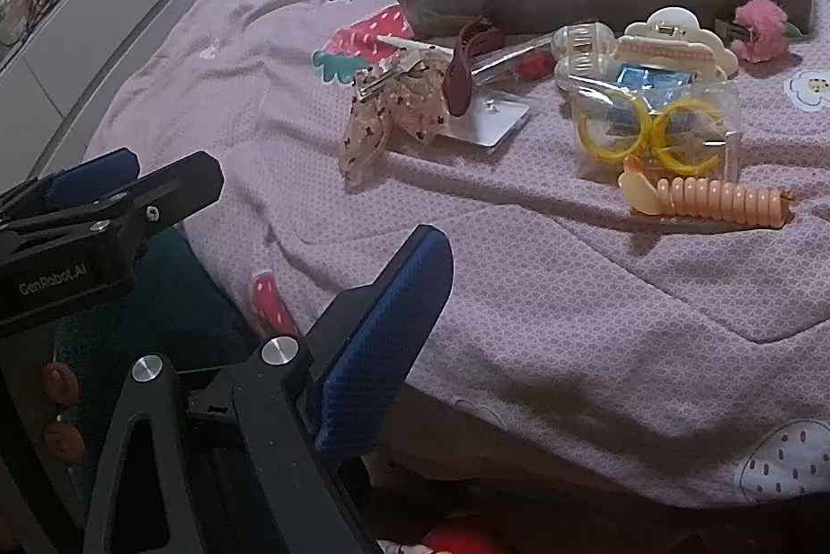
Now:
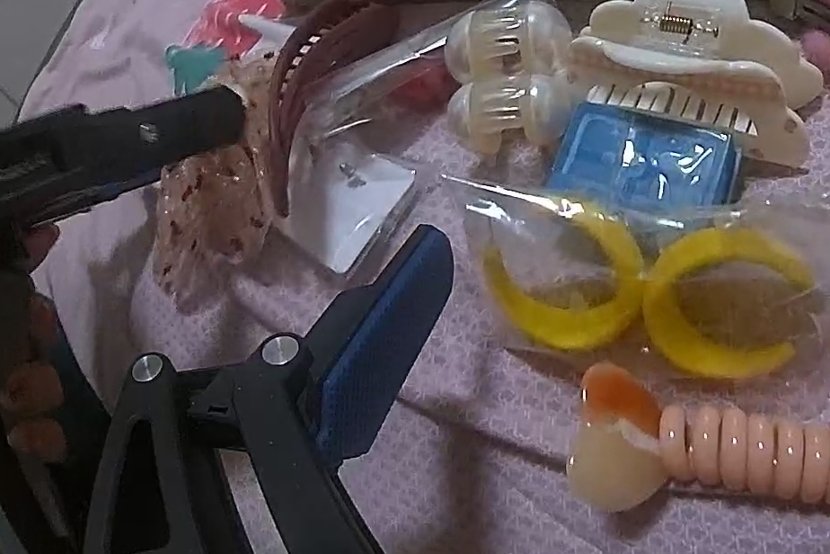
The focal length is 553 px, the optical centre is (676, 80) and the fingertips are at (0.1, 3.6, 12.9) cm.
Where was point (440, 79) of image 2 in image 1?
[543, 62]
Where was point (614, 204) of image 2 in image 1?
[640, 91]
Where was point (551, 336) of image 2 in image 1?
[608, 154]
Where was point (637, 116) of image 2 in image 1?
[648, 68]
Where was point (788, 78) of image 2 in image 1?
[717, 53]
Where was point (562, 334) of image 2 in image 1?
[613, 152]
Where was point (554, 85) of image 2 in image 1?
[608, 59]
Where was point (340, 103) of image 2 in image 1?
[486, 70]
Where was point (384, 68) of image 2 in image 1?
[511, 55]
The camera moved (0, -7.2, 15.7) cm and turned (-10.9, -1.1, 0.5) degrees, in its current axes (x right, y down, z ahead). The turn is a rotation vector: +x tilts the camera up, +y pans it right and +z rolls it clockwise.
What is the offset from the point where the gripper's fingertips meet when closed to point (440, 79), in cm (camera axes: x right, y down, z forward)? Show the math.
Same point in image 1: (543, 62)
Lens distortion: small
With the camera's turn undone = (543, 62) rotated by (10.9, 1.1, -0.5) degrees = (550, -44)
Parallax in y = -44 − 79 = -123 px
Pixels from centre = -44 − 80 = -124 px
Depth = (focal length × move down − pixels from centre × move ahead) / parallax = (553 × (-7.2) − (-124) × 15.7) / (-123) = (-3981.6 − (-1946.8)) / (-123) = -2034.8 / (-123) = 16.5 cm
Right of the camera ≈ -7.5 cm
Down from the camera ≈ 0.0 cm
Offset = (right, down, depth) − fingertips = (-7.5, 0.0, 16.5) − (0.1, 3.6, 12.9) = (-7.6, -3.6, 3.6) cm
Between the fingers? no
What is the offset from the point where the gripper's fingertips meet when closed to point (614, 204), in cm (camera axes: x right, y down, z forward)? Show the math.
Same point in image 1: (640, 91)
Lens distortion: small
With the camera's turn undone = (640, 91) rotated by (10.9, 1.1, -0.5) degrees = (650, -15)
Parallax in y = -15 − 204 = -219 px
Pixels from centre = -15 − 80 = -95 px
Depth = (focal length × move down − pixels from centre × move ahead) / parallax = (553 × (-7.2) − (-95) × 15.7) / (-219) = (-3981.6 − (-1491.5)) / (-219) = -2490.1 / (-219) = 11.4 cm
Right of the camera = (x − centre x) × depth / focal length = (614 − 676) × 11.4 / 553 = -1.3 cm
Down from the camera = (y − centre y) × depth / focal length = (204 − 80) × 11.4 / 553 = 2.6 cm
Offset = (right, down, depth) − fingertips = (-1.3, 2.6, 11.4) − (0.1, 3.6, 12.9) = (-1.4, -1.0, -1.5) cm
Between the fingers? maybe
